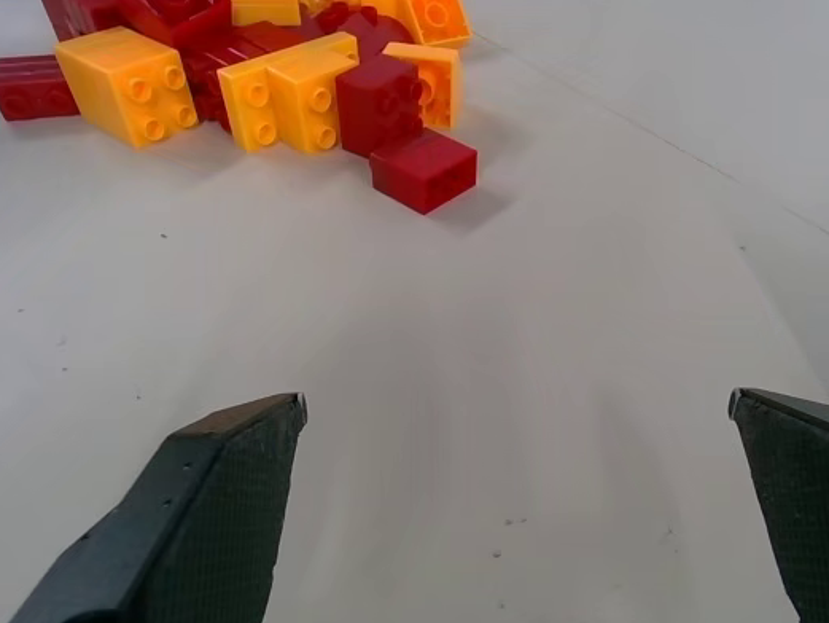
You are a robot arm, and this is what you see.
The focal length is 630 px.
Input: How much is the width of the yellow-orange brick @ (124,77), in inches?
Output: 1.8
Input: How far away from the viewer does the yellow-orange brick @ (124,77) sit, in inches?
Output: 9.1
